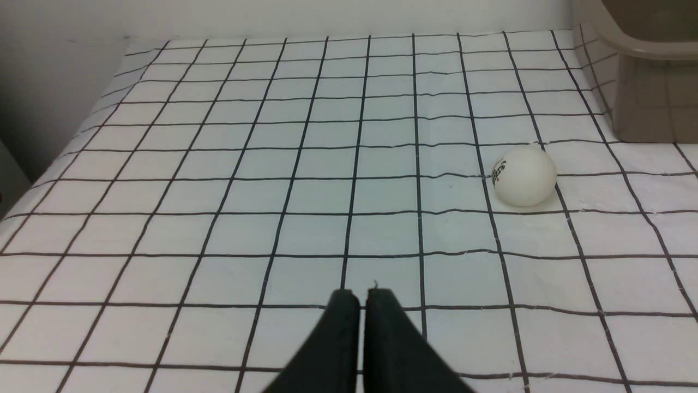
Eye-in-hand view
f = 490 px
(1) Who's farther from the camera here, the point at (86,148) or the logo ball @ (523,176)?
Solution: The point at (86,148)
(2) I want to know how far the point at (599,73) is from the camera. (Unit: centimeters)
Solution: ~39.5 cm
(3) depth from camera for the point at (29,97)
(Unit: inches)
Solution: ~24.2 in
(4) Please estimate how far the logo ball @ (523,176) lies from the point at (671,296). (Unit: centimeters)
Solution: ~10.4 cm
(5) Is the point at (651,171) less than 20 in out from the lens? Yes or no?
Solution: Yes
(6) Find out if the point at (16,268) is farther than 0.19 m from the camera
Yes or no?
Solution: Yes
